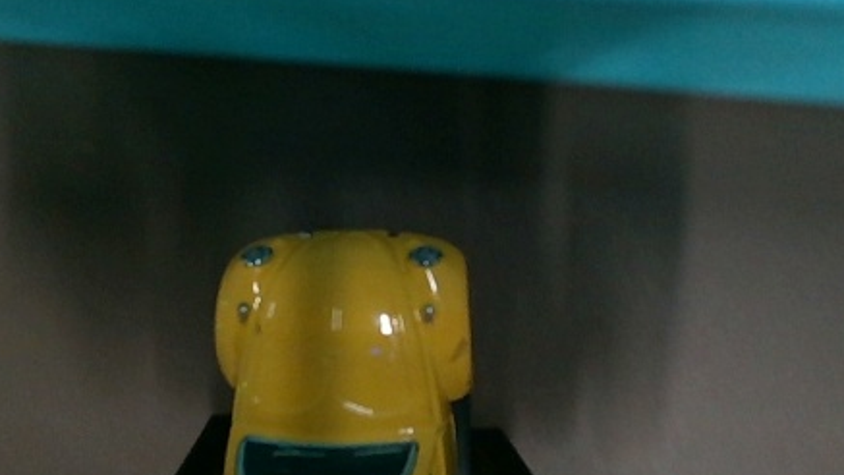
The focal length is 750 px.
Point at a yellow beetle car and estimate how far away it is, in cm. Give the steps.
Position in the image: (344, 325)
Edge pixels: (229, 446), (467, 444)
Size in the image = sqrt((467 - 229)**2 + (446 - 444)**2) = 238 px
Physical size ~ 4.4 cm
Distance from the camera = focal length * physical size / size in the image = 750 * 4.4 / 238 = 13.9 cm
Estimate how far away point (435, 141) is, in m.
0.158
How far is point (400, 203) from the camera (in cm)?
15.9
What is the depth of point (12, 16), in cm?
12.4
